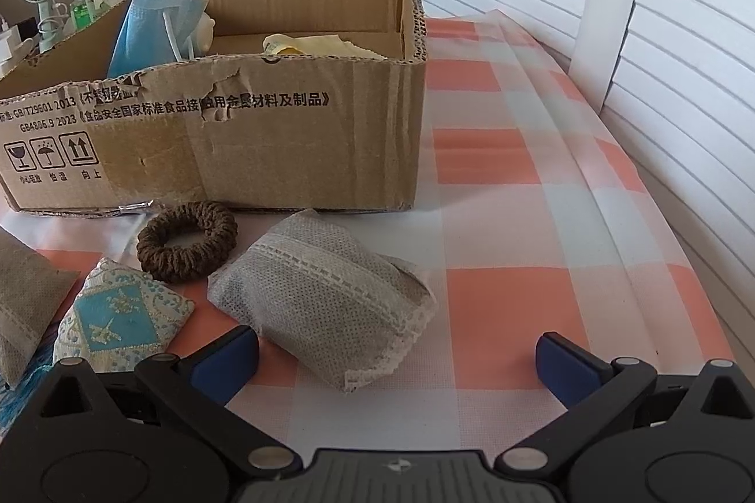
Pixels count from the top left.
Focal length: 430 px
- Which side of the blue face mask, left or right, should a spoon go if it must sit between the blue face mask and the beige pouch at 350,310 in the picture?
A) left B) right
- B
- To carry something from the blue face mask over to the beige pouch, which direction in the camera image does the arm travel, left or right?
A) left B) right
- B
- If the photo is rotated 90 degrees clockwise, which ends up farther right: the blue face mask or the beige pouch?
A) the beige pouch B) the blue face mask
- B
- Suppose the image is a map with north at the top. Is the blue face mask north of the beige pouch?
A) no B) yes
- B
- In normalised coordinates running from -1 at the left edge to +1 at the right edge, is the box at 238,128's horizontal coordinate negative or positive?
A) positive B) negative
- B
